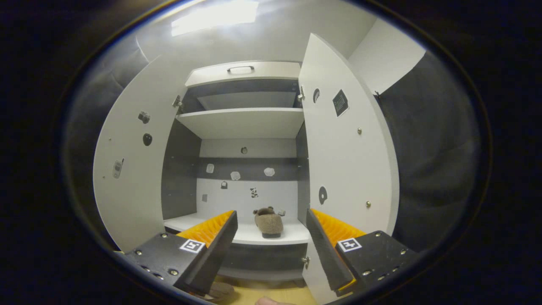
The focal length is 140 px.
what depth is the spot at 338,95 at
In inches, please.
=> around 7.2 in
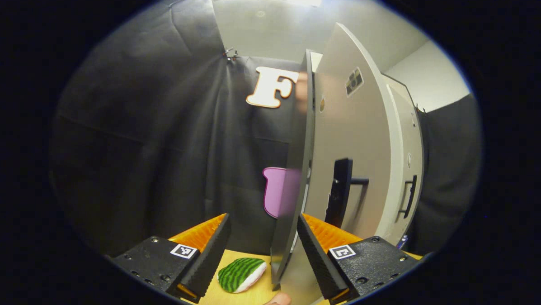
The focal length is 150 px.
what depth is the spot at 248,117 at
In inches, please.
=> around 27.3 in
